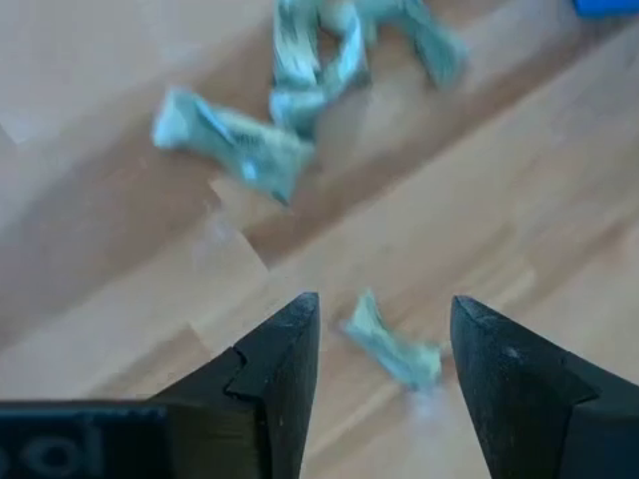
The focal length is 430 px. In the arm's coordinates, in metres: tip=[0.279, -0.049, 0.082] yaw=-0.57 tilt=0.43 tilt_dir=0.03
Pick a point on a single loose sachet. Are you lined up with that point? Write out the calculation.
Single loose sachet: pixel (392, 349)
Going straight down, the gripper lands at: (306, 266)
Offset right in the picture ~ 0.039 m
Offset up in the picture ~ -0.041 m
Picture right, in the arm's axes = (cos(yaw), sin(yaw)) = (cos(-0.57), sin(-0.57)) = (0.842, -0.540)
Picture up, in the arm's axes = (-sin(yaw), cos(yaw)) = (0.540, 0.842)
Move = offset right * picture right + offset up * picture up = 0.039 * (0.842, -0.540) + (-0.041) * (0.540, 0.842) = (0.011, -0.056) m
Goal = tip + move = (0.279, -0.049) + (0.011, -0.056) = (0.290, -0.105) m
Length of the move = sqrt(0.011**2 + (-0.056)**2) = 0.057 m
Lined up (within 0.02 m)? 0.057 >= 0.02, so no
